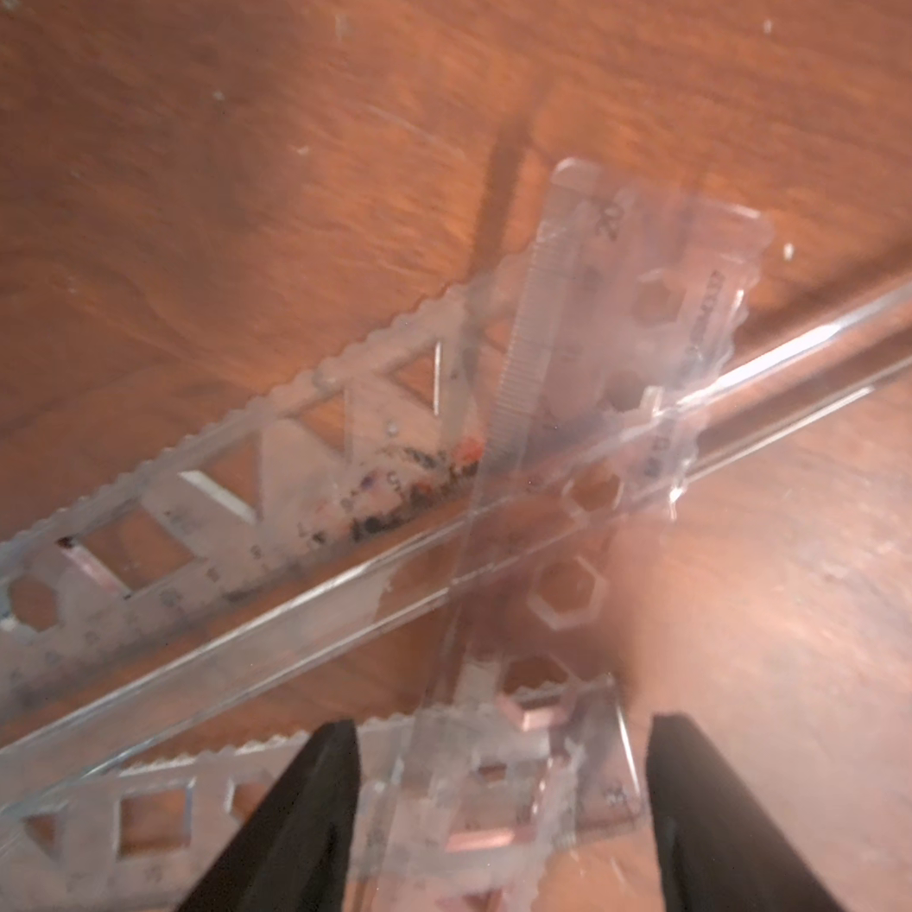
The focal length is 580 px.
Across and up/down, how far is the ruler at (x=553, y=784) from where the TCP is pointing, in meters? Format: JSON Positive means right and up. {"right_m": 0.008, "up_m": -0.028}
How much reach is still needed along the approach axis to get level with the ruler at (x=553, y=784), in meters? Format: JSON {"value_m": 0.009}
